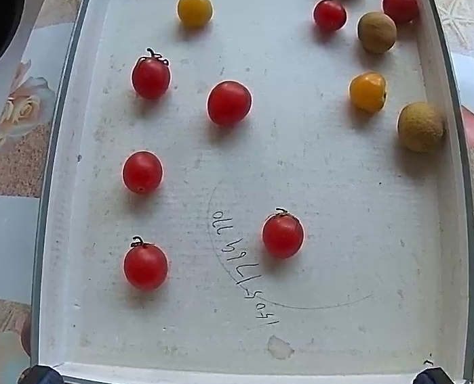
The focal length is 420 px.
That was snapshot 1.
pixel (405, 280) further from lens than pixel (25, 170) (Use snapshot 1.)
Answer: no
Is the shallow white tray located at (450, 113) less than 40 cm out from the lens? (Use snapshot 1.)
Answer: yes
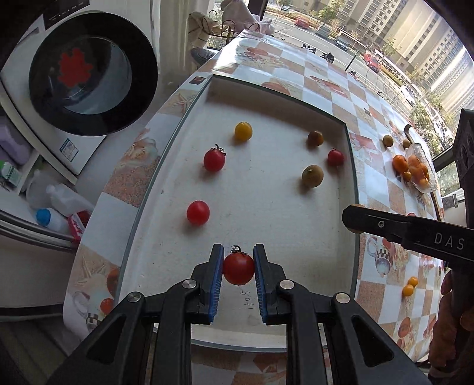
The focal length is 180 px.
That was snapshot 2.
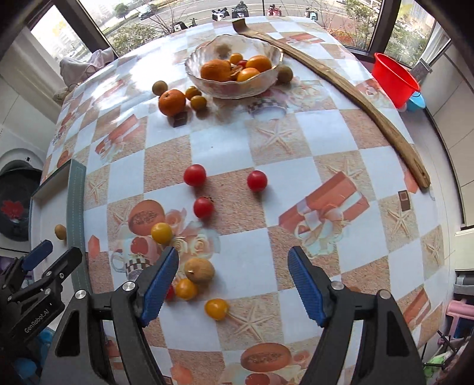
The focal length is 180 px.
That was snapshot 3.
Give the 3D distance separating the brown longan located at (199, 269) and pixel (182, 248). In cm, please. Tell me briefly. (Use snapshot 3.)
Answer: Somewhere around 4.0 cm.
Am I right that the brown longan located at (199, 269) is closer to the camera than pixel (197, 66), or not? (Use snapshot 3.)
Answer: yes
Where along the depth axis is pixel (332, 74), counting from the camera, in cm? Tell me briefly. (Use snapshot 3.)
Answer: Roughly 19.3 cm.
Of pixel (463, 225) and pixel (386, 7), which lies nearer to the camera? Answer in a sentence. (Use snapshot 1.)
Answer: Pixel (463, 225) is the nearer one.
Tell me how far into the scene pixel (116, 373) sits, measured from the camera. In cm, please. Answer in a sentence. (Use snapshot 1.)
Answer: It's about 19.2 cm away.
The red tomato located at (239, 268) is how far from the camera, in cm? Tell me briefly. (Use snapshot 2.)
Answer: 11.0 cm, roughly.
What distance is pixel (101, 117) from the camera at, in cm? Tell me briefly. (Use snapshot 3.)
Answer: Looks like 26.0 cm.
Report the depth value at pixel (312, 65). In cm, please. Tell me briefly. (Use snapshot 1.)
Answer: 23.8 cm.
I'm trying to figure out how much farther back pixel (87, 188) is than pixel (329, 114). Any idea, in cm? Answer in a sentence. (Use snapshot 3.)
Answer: Pixel (87, 188) sits 3.2 cm further back.
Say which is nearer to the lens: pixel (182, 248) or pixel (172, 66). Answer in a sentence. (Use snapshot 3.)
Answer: Pixel (182, 248) is nearer.
